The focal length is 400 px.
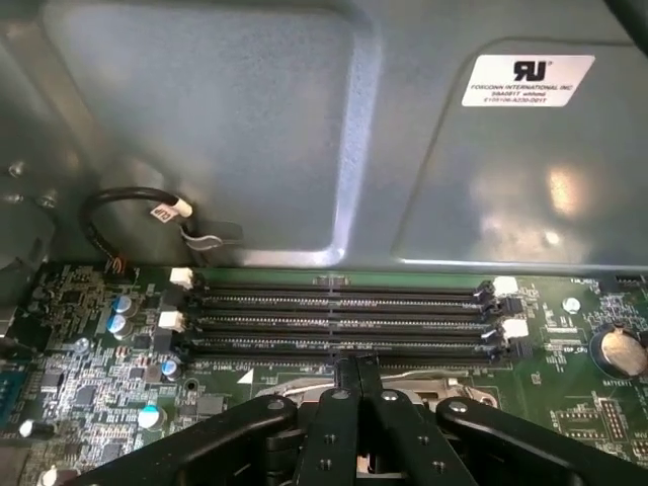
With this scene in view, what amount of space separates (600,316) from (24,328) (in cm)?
25.9

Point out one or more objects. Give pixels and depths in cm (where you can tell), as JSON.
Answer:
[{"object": "grey case wall", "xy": [252, 122], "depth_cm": 12.4}, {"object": "looped cable", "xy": [130, 192]}]

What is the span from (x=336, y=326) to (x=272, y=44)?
0.12 m

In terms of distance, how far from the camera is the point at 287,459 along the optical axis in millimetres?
103

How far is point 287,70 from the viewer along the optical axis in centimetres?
10.7

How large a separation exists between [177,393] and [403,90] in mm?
146

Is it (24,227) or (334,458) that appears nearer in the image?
(334,458)

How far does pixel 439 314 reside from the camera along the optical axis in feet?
0.61

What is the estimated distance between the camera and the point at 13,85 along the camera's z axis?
0.356 feet

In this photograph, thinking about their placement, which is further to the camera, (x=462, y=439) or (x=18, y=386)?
(x=18, y=386)

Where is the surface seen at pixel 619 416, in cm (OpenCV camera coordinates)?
(12.7, 7.3, 17.0)

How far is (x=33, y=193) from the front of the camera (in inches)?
5.68

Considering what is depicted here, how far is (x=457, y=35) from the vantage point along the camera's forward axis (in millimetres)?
95

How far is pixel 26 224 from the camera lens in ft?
0.48

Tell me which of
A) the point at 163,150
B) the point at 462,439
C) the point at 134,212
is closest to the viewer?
the point at 462,439

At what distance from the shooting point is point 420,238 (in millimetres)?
176

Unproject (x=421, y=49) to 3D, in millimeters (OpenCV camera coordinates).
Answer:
(24, -49, 98)

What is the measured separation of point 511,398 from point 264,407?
121 millimetres
